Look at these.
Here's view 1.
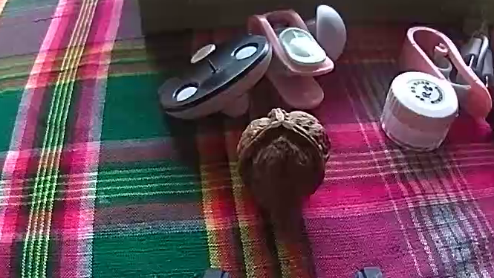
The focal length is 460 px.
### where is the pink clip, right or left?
right

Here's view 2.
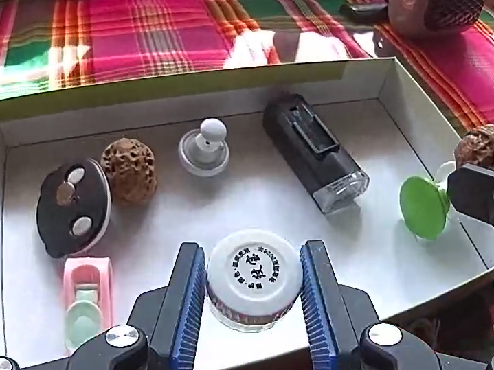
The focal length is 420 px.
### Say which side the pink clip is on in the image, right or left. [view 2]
left

